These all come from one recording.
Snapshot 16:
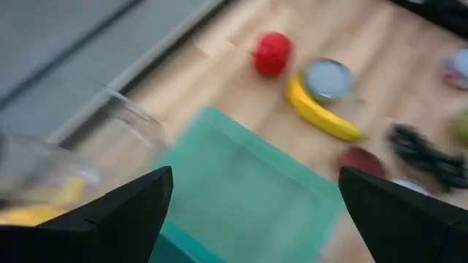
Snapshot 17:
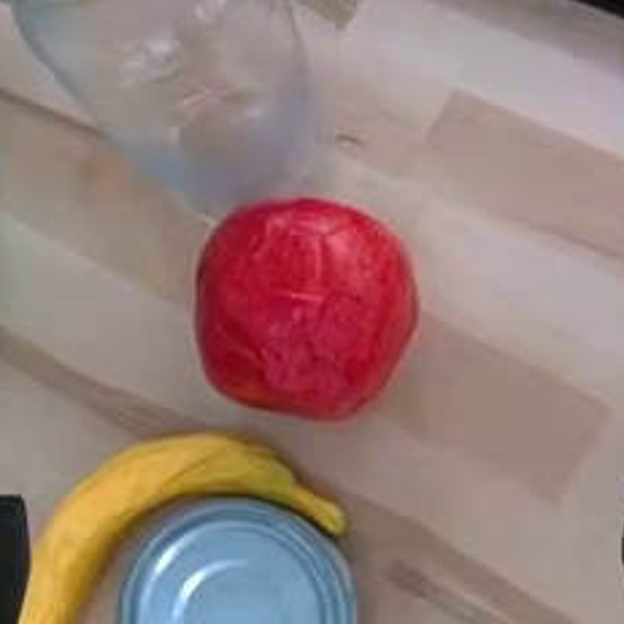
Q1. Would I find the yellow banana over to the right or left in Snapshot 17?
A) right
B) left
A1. B

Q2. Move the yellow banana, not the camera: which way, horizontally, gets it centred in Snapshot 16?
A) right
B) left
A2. B

